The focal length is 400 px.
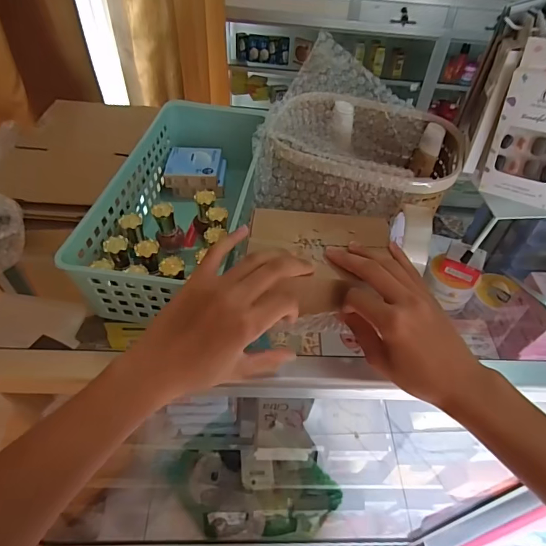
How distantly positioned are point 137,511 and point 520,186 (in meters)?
1.274

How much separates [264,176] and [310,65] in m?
0.167

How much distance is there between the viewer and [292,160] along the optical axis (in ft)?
1.376

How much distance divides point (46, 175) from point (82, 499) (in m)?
0.972

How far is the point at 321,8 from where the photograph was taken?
152.5 cm

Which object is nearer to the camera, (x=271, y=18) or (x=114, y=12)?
(x=114, y=12)

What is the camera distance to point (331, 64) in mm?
465

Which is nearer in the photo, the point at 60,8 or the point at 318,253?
the point at 318,253

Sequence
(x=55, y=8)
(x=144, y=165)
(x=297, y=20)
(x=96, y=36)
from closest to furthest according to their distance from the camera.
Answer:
(x=144, y=165) → (x=55, y=8) → (x=96, y=36) → (x=297, y=20)

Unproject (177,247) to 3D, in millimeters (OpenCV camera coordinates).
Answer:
(-104, -28, 436)

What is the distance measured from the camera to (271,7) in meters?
1.563

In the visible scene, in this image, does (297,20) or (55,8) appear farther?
(297,20)

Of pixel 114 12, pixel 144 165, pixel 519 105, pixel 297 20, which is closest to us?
pixel 519 105

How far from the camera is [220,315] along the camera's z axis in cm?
27.8

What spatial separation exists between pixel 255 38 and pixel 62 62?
3.913 ft

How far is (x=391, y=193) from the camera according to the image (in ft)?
1.307

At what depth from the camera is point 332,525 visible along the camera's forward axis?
1.154 metres

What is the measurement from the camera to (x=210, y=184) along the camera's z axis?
1.615 ft

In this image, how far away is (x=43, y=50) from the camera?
2.023ft

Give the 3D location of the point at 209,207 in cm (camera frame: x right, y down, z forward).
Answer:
(-6.7, -6.9, 41.8)

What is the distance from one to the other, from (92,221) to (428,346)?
0.308m

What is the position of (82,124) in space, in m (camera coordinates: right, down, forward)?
(-0.267, -0.209, 0.559)

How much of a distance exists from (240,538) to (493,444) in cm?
108.0
